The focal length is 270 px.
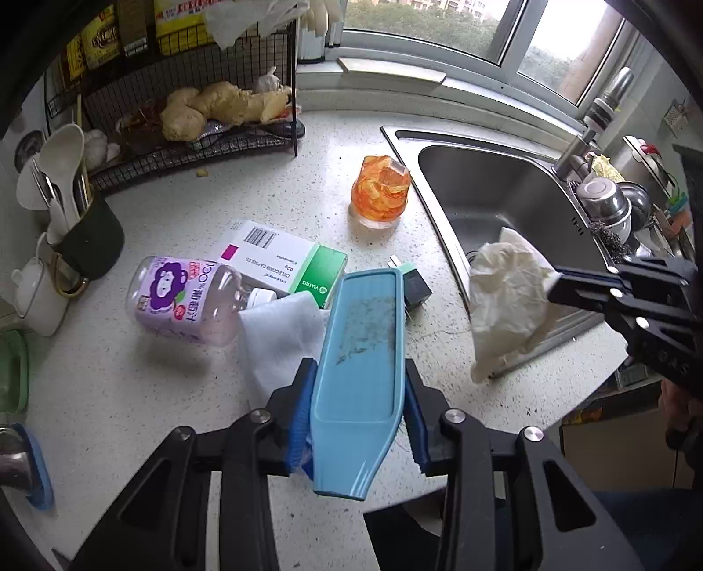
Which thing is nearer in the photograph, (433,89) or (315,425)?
(315,425)

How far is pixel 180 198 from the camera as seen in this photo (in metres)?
0.277

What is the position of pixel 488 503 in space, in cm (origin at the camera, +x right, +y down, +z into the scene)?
(3.1, 4.8, 4.3)

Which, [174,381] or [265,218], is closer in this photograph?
[174,381]

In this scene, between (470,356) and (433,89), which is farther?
(433,89)

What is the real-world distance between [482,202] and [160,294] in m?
0.649

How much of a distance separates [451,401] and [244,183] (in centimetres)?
33.9

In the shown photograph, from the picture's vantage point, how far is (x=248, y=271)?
8.66 inches

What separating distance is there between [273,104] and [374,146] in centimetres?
16.9

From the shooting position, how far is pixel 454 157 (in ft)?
1.437

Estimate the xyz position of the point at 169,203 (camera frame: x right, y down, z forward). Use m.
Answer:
(-0.238, -0.118, 0.272)

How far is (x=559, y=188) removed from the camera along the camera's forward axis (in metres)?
0.452

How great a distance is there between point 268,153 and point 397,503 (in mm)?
436

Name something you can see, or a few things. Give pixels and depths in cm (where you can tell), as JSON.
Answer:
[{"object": "dark utensil cup", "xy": [88, 242]}, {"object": "orange glass", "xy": [379, 193]}, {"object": "wire rack", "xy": [200, 148]}, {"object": "light blue scrubbing brush", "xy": [364, 333], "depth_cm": 11.9}, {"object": "white tissue", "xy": [281, 333], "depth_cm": 17.7}, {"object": "empty grape juice bottle", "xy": [184, 299], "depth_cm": 17.6}]

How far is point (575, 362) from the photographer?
0.259 m

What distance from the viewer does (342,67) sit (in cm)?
34.6

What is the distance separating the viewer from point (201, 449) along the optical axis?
0.062 m

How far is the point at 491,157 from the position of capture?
450 mm
